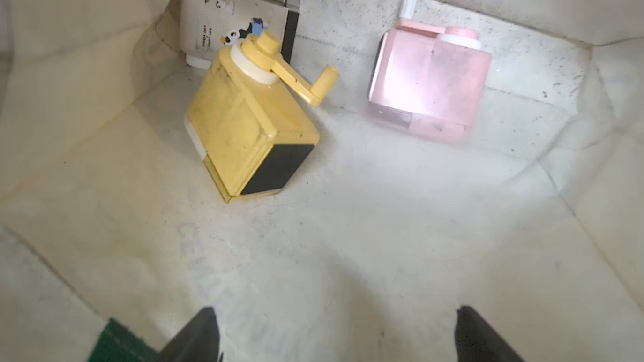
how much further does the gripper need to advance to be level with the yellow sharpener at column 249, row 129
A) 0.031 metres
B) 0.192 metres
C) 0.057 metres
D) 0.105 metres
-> D
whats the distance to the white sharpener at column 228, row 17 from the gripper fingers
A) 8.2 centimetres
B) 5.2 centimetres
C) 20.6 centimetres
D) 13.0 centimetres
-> C
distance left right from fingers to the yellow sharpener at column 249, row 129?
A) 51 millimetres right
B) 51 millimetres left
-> B
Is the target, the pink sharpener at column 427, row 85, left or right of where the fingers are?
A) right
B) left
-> A
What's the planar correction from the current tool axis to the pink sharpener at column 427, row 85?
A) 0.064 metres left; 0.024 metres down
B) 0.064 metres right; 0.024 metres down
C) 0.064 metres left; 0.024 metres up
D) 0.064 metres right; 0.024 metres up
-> D
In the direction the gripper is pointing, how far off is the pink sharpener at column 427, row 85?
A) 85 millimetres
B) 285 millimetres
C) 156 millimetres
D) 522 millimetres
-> C
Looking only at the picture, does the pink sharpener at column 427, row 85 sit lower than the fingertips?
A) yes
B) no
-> B
